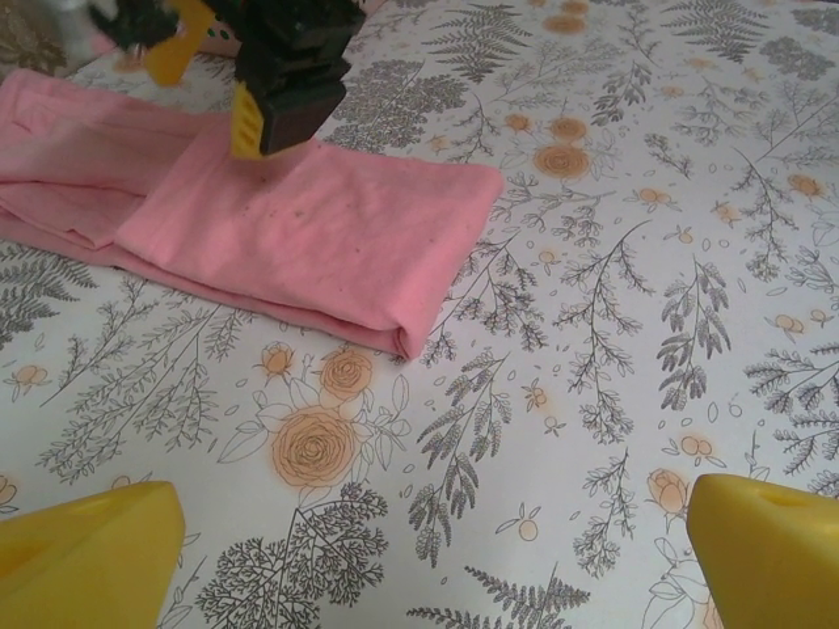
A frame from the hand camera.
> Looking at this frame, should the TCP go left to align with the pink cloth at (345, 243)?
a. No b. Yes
b. Yes
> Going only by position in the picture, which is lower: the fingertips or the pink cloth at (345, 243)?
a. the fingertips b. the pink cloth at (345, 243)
a. the fingertips
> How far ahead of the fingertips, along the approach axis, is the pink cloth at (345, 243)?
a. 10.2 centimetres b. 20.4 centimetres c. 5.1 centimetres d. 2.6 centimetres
b. 20.4 centimetres
